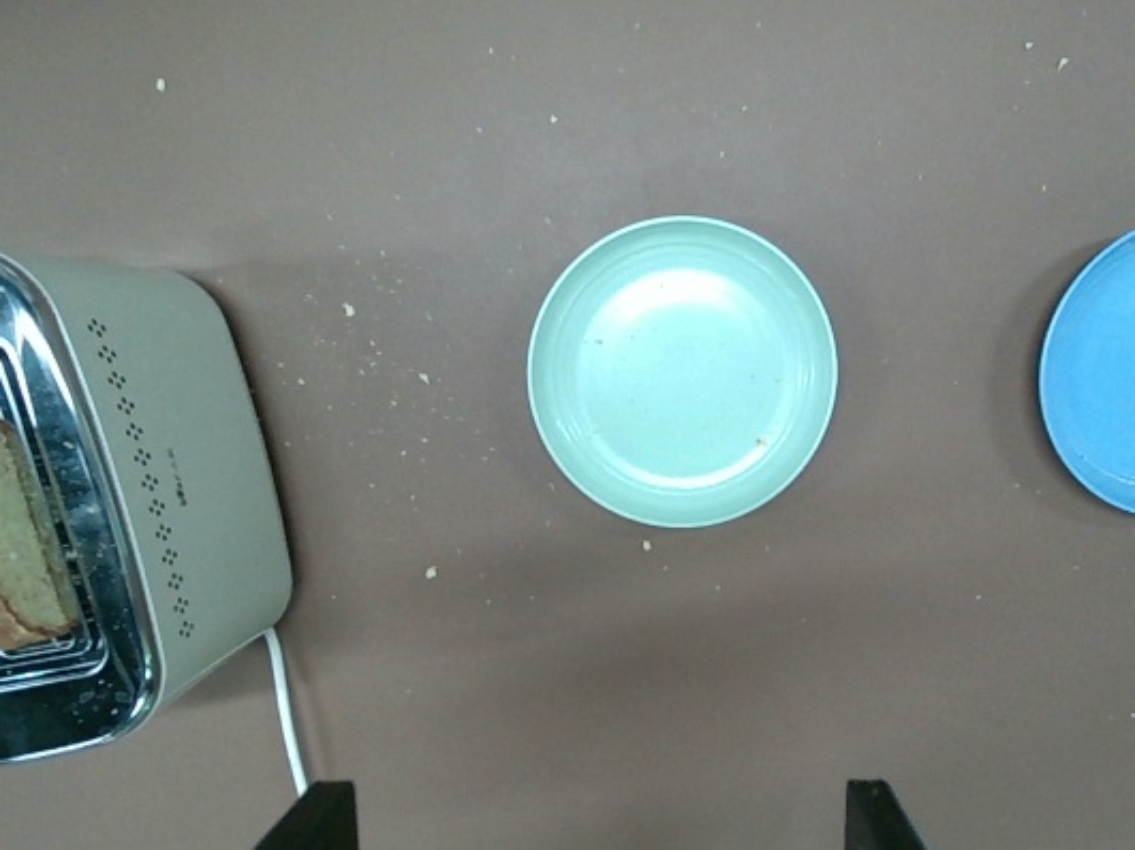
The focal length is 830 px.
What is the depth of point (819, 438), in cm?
54.2
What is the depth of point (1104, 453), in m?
0.557
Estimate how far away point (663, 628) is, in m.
0.582
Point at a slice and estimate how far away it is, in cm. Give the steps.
Position in the image: (20, 594)
Endpoints: (22, 445), (22, 646)
Size in pixels = 646 − 445 = 201 px
Actual size ≈ 9.1 cm
Distance from the camera = focal length × actual size ÷ size in pixels = 830 × 9.1 ÷ 201 = 37.6 cm
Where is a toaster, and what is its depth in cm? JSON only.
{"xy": [110, 364], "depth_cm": 40.1}
